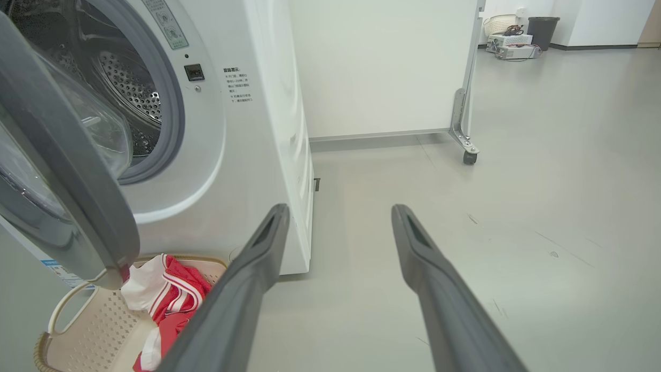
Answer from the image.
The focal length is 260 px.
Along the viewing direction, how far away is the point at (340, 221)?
~29.9 inches
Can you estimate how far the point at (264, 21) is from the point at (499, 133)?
~44.1 inches
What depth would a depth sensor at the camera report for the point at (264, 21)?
~15.5 inches
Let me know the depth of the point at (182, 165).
~16.9 inches
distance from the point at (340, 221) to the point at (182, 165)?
~17.7 inches
